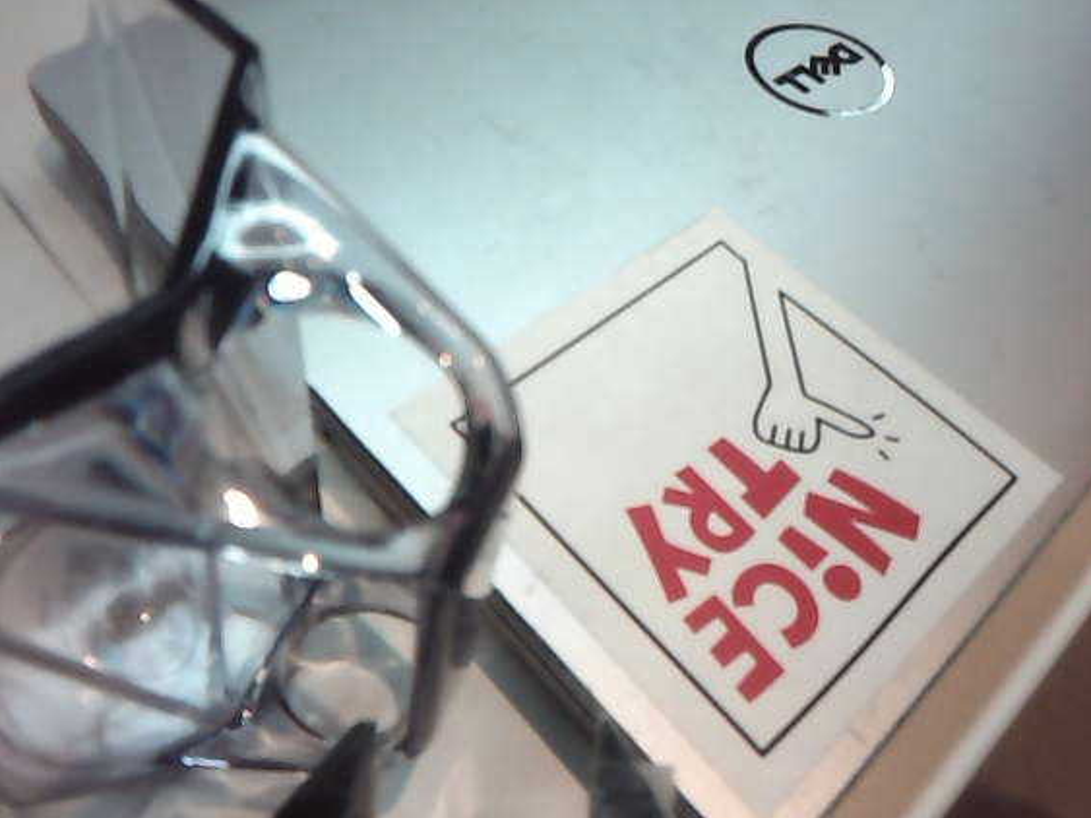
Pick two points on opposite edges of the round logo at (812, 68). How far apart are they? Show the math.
Physical size: about 4.0 cm
Edges: (745, 55), (893, 85)
Size in the image = sqrt((893 - 745)^2 + (85 - 55)^2) = 151 px
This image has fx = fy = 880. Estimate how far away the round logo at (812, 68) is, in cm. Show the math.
Depth = focal length * physical size / size in the image = 880 * 4.0 / 151 = 23.3 cm
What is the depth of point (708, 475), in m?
0.161
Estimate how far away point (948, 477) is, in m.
0.165
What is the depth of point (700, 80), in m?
0.229
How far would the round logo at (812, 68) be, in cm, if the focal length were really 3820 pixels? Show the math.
Depth = focal length * physical size / size in the image = 3820 * 4.0 / 151 = 101.2 cm
